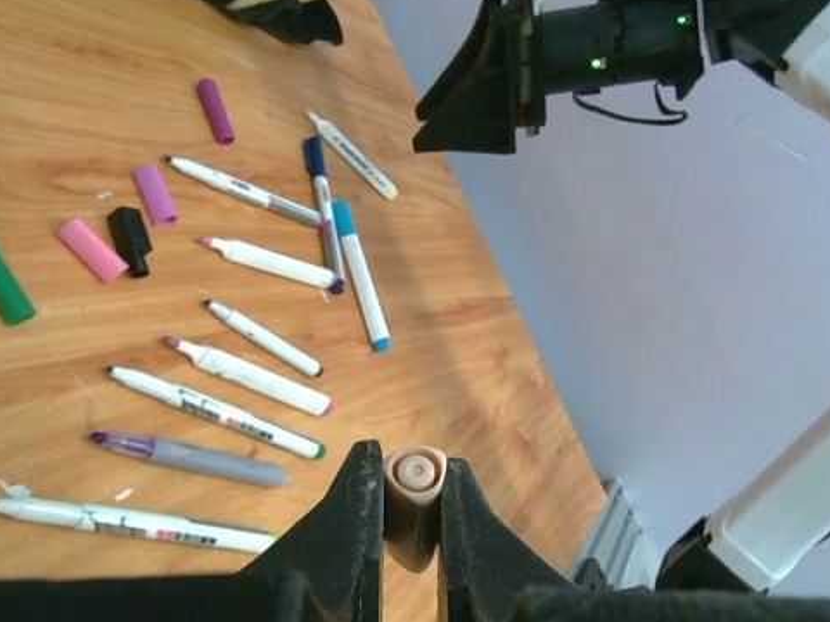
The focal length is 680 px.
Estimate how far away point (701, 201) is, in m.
0.747
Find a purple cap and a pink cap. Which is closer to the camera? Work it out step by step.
Purple cap: at (208, 90), depth ≈ 42.5 cm
Pink cap: at (85, 244), depth ≈ 29.9 cm
Comparison: 29.9 < 42.5
Closer: pink cap
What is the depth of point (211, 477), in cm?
31.5
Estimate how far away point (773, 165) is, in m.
0.711
